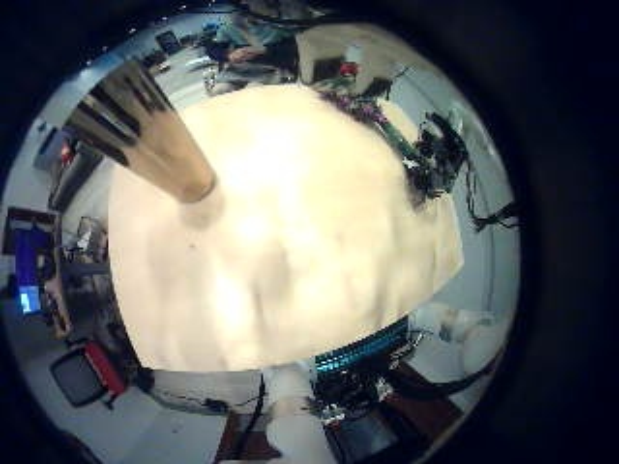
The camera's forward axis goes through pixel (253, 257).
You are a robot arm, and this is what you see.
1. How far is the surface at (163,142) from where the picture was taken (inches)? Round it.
Somewhere near 5 inches.
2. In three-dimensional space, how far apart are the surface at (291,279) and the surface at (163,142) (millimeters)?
Around 291 millimeters, point to point.
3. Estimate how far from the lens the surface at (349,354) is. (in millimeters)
It's 317 millimeters away.
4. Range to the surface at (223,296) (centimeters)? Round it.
It's roughly 28 centimeters from the lens.
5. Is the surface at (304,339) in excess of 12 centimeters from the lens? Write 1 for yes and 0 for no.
1
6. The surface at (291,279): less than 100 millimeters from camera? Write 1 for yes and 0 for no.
0
